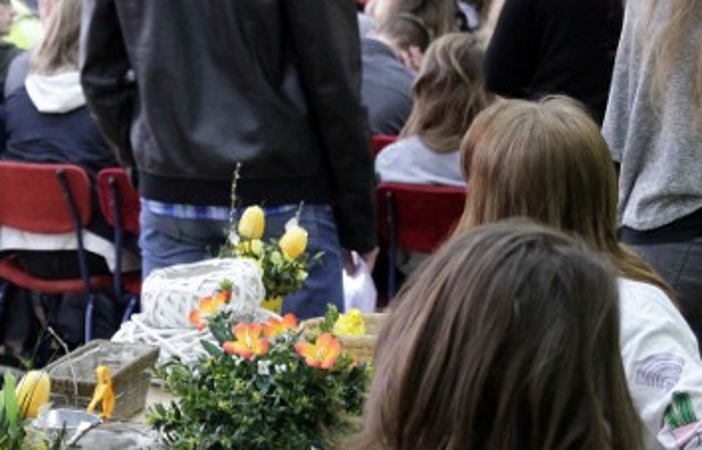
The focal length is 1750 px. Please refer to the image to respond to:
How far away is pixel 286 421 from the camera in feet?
6.81

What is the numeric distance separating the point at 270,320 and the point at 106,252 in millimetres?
2617

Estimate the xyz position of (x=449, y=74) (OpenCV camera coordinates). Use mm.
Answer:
(250, -386, 4518)

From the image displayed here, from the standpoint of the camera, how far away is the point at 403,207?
456 cm

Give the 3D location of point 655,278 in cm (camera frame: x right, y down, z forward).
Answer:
(37, 6, 214)

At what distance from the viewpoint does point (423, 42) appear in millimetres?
5855

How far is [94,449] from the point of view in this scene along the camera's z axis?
2.06m

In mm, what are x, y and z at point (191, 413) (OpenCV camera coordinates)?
(-192, 227, 2097)

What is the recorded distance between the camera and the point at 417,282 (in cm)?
147

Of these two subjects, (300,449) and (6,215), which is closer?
(300,449)

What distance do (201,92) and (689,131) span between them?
0.93m

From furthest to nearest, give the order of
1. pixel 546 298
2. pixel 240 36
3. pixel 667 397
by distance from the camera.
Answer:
pixel 240 36, pixel 667 397, pixel 546 298

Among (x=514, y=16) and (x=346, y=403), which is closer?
(x=346, y=403)

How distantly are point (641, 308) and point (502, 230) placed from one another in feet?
2.15

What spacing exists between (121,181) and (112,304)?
546 mm

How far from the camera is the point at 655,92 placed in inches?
112

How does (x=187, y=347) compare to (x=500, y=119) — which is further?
(x=187, y=347)

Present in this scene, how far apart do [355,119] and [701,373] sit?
1321mm

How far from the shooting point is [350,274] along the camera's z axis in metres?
3.67

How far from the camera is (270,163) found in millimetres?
3251

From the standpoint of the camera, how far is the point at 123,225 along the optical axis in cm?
473

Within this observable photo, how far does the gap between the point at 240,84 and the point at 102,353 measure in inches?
34.8

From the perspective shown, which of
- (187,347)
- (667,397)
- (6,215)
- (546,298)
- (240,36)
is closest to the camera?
(546,298)
